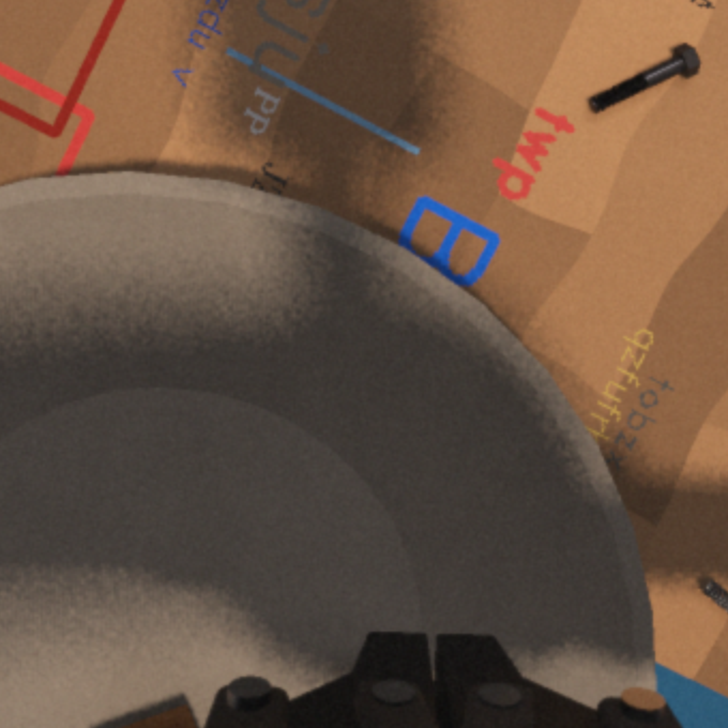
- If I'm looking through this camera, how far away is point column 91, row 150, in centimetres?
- About 15.2 cm.
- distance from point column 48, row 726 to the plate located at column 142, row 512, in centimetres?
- 4.1 cm
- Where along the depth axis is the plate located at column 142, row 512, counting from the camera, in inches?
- 6.2 in or so.
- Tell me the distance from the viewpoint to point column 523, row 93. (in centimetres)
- Roughly 15.1 cm from the viewpoint.
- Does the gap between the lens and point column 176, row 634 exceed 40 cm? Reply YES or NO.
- NO
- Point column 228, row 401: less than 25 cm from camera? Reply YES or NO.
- YES
